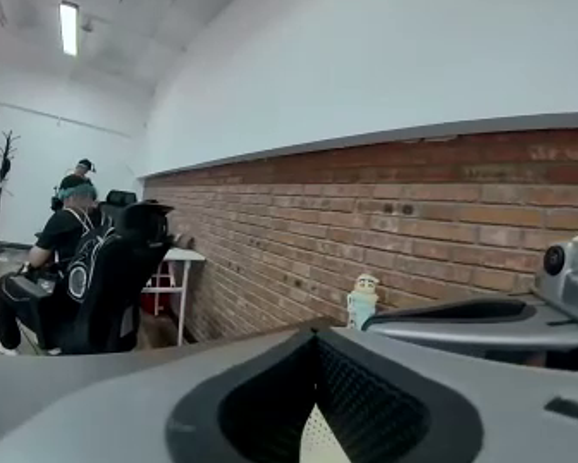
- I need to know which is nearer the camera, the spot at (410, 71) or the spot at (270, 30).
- The spot at (410, 71) is in front.
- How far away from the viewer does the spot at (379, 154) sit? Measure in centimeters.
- I'd estimate 88.8 centimeters.
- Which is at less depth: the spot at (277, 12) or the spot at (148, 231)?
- Pretty sure it's the spot at (148, 231).
